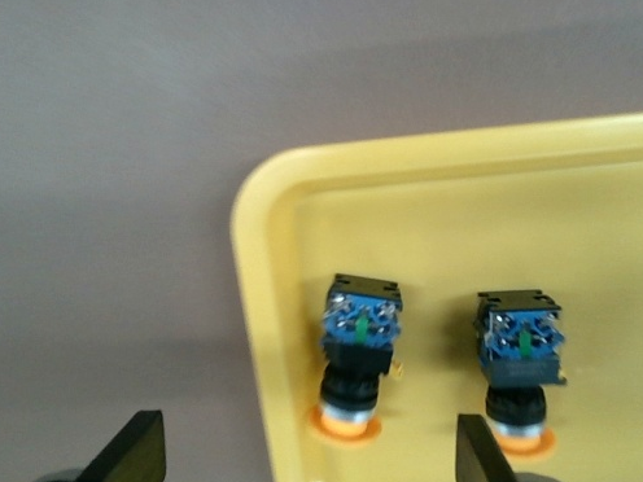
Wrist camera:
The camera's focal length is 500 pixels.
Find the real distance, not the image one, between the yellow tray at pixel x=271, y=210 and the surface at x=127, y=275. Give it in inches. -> Around 3.7 inches, point to point.
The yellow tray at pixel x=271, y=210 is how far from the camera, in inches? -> That's 8.7 inches.
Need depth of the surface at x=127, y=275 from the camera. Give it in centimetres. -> That's 26.3 centimetres.
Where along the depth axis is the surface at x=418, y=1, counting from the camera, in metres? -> Looks like 0.220 metres.
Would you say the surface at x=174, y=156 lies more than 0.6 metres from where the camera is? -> no
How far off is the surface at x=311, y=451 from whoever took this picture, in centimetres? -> Estimated at 25.7 centimetres.
